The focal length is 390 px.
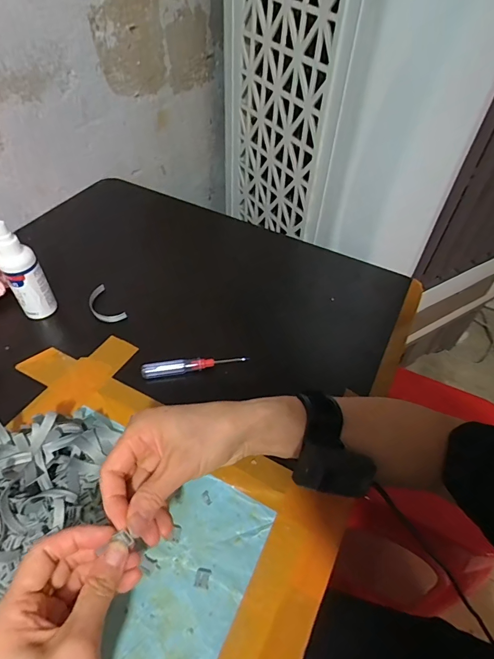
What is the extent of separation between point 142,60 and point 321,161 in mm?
382

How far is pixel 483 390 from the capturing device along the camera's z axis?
52.11 inches

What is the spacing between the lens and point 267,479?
14.62 inches

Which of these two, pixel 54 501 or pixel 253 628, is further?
pixel 54 501

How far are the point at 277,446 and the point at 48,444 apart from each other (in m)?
0.21

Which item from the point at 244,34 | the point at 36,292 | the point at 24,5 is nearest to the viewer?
the point at 36,292

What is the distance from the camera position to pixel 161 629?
0.29m

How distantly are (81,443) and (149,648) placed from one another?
17.4cm

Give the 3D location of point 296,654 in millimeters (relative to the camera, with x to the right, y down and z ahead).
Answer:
(37, 241, 286)

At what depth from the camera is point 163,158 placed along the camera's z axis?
87.2 centimetres

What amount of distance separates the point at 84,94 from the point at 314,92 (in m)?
0.38

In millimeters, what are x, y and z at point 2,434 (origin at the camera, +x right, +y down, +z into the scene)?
(-226, 97, 359)

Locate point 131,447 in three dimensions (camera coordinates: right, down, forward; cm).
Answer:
(-8.6, 8.8, 29.0)

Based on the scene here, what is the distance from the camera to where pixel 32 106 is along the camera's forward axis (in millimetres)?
566

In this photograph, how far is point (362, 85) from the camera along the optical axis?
535 millimetres

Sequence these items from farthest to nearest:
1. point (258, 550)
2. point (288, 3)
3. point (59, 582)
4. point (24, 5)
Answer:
point (288, 3)
point (24, 5)
point (258, 550)
point (59, 582)

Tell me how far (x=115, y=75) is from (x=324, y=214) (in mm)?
439

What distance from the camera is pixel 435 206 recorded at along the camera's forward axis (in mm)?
629

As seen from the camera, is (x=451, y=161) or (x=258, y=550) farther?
(x=451, y=161)

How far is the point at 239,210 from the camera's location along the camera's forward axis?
1.01 meters

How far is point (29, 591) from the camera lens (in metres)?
0.23

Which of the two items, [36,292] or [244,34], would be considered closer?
[36,292]

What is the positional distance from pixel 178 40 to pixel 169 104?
113 mm
